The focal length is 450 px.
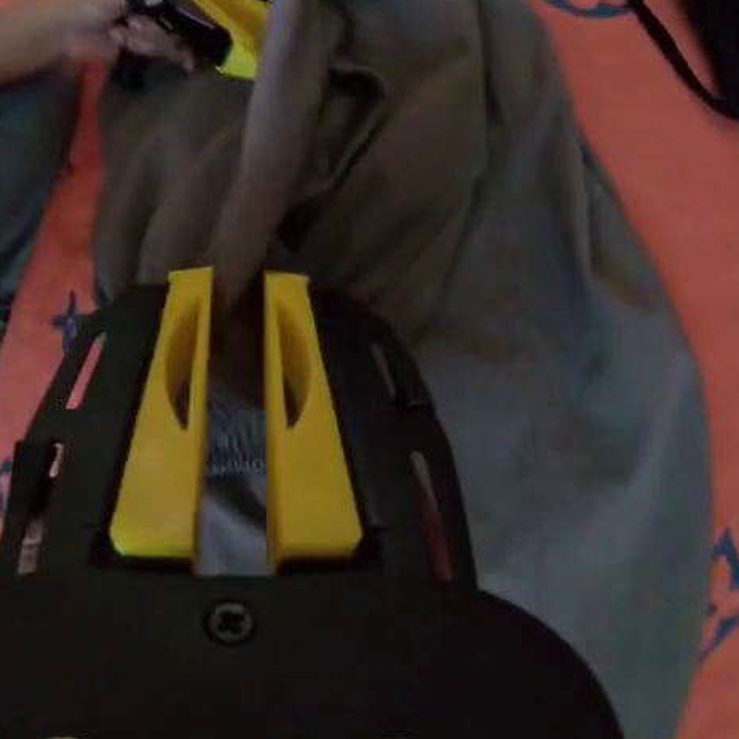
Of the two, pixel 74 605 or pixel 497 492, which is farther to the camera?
pixel 497 492

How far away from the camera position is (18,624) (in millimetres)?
40

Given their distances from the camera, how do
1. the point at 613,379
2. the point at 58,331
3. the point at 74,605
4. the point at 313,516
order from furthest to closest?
the point at 58,331 → the point at 613,379 → the point at 313,516 → the point at 74,605

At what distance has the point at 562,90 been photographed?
22.0 cm

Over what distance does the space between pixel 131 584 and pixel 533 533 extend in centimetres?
21.5

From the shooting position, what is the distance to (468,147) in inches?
9.14

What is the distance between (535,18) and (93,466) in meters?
0.324

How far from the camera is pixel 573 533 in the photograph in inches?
8.57

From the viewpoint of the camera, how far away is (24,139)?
1.102 feet

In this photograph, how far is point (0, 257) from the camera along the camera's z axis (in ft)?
1.234

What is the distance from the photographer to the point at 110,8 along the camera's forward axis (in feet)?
0.780

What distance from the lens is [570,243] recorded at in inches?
8.72

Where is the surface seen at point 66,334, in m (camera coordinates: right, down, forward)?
(-0.263, -0.022, 0.330)

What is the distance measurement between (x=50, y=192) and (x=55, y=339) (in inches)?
7.53

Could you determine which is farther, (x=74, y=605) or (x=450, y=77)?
(x=450, y=77)

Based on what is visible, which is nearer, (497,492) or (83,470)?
(83,470)

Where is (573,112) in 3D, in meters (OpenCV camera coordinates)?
(0.124, -0.131, 0.219)

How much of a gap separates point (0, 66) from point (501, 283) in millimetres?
479

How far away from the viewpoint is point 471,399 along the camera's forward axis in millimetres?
236

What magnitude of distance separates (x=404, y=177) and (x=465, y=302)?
7.3 cm

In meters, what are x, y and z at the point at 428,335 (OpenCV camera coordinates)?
(0.032, -0.017, 0.244)

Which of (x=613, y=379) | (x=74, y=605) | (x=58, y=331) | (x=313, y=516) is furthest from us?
(x=58, y=331)

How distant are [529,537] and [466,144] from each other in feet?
0.675
